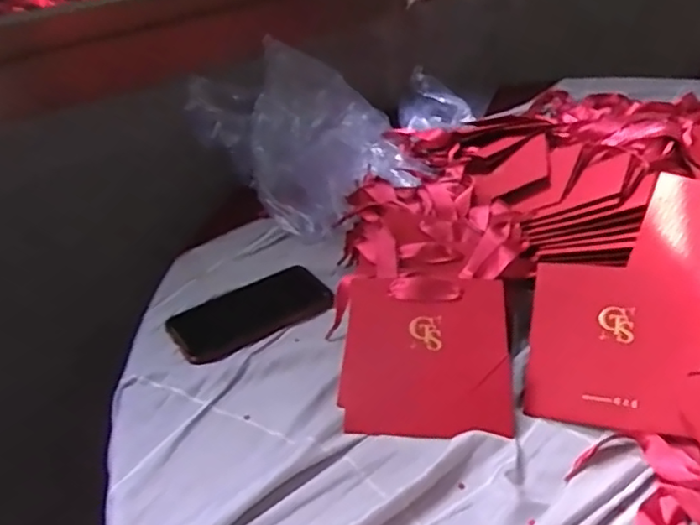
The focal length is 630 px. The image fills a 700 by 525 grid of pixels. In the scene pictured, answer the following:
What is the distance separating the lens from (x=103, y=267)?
906 millimetres

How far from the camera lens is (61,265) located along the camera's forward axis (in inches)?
34.51

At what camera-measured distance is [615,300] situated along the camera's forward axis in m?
0.546

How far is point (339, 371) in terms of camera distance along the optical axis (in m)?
0.569

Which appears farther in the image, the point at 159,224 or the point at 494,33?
the point at 494,33

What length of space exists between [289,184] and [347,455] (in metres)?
0.398

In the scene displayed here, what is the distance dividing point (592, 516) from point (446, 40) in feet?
3.005

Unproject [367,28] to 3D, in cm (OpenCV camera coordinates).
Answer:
(2.8, -38.4, 102.6)

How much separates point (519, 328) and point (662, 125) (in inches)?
13.83

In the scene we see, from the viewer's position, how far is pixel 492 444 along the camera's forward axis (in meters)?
0.505

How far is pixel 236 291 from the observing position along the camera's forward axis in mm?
678

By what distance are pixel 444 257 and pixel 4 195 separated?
0.536 m

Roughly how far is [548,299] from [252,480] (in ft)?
0.985

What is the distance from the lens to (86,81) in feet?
2.431

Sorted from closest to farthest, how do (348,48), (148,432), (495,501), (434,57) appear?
1. (495,501)
2. (148,432)
3. (348,48)
4. (434,57)

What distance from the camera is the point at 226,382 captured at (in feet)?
1.870

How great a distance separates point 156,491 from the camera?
479 mm

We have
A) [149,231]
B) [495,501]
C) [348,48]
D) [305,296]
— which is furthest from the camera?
[348,48]

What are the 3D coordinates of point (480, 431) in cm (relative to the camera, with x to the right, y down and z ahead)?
(10.6, 13.7, 50.7)

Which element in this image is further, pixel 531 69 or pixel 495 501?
pixel 531 69

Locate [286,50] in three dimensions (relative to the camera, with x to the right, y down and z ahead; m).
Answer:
(-0.084, -0.283, 0.833)

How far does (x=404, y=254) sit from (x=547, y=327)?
0.496ft

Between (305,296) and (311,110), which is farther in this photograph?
(311,110)
